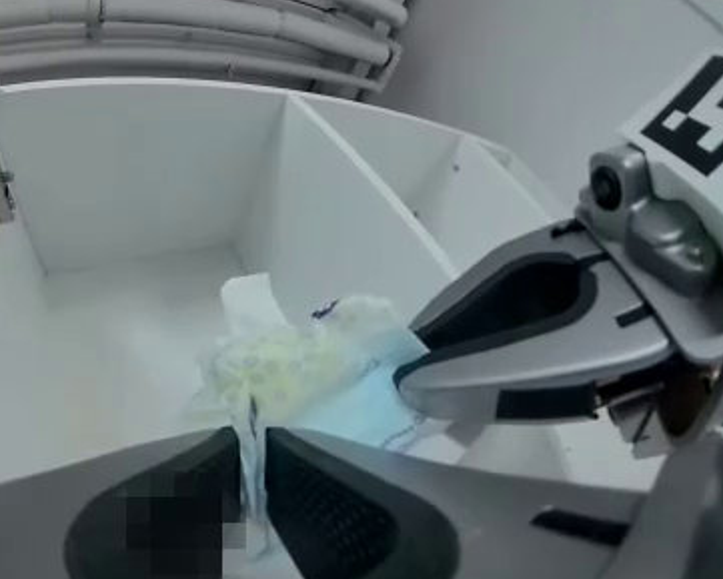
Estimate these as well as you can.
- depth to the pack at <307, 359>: 0.126 metres
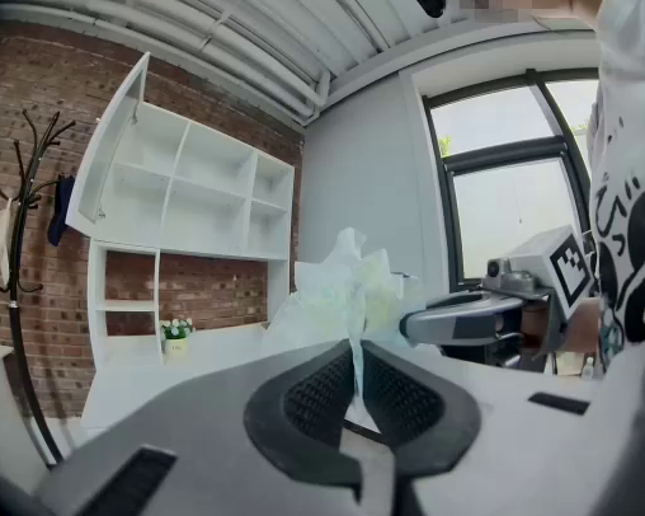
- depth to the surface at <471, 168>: 0.978 metres
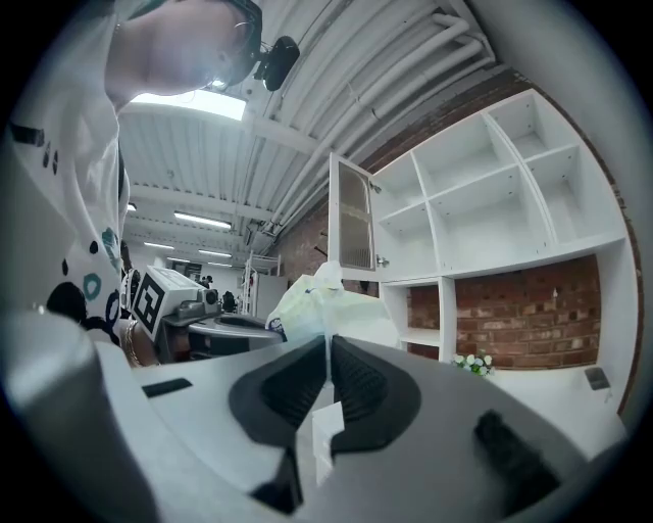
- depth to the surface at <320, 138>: 1.545 metres
